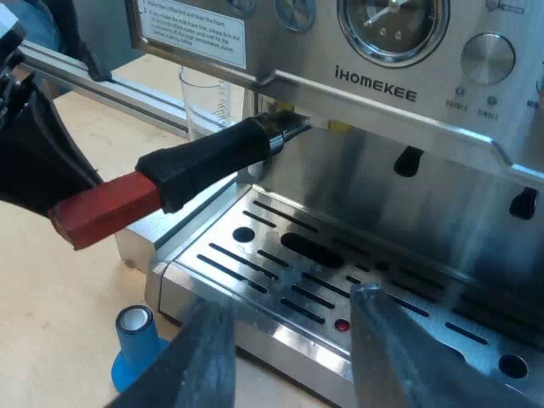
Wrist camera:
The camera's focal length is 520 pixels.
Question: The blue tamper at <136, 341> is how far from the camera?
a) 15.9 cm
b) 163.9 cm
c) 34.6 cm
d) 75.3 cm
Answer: c

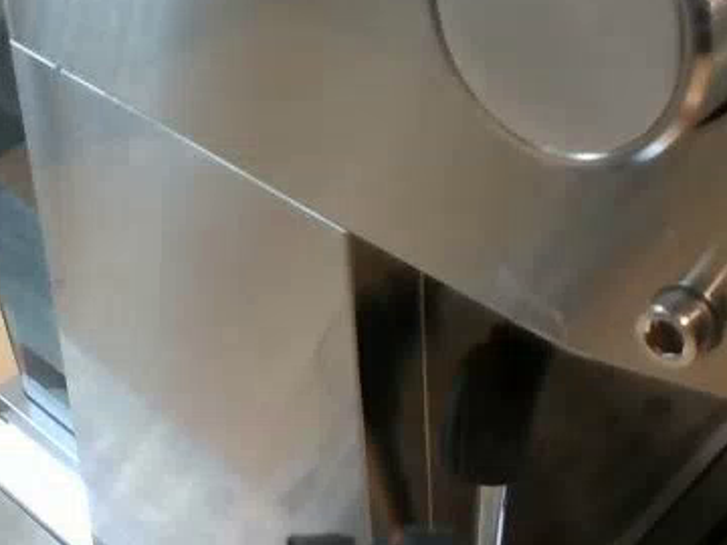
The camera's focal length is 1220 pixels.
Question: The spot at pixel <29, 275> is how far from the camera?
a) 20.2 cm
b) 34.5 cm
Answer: b

